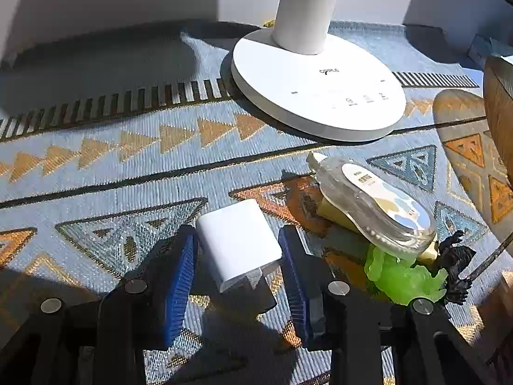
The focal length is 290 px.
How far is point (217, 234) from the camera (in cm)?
10.5
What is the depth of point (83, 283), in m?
0.12
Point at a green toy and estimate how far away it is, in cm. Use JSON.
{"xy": [403, 282], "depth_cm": 10.9}
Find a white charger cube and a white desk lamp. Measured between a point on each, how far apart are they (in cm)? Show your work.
White charger cube: pixel (239, 244), depth ≈ 10.3 cm
White desk lamp: pixel (312, 79), depth ≈ 21.2 cm
Gap across the image ≈ 11.0 cm
Depth gap = 21.2 - 10.3 = 10.9 cm
Total distance = √(gap across the image² + depth gap²) = √(11.0² + 10.9²) = 15.5 cm
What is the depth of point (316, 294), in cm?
7.6
